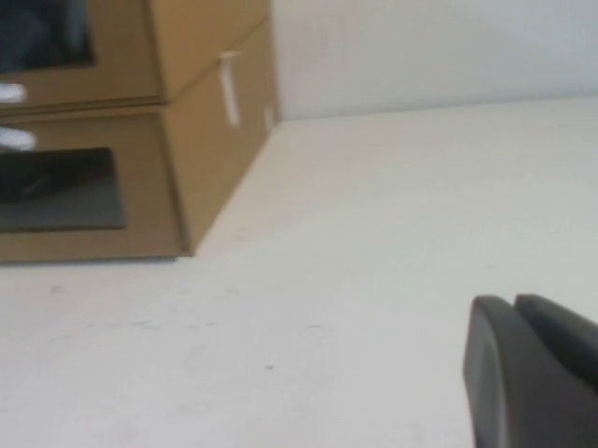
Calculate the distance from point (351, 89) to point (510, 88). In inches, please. 8in
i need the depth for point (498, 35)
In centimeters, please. The camera is 72cm from point (498, 35).
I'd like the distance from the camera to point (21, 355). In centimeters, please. I'd say 40cm.
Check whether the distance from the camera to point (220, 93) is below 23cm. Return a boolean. false
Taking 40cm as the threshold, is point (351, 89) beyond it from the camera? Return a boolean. true
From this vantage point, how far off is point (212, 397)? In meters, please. 0.34m.
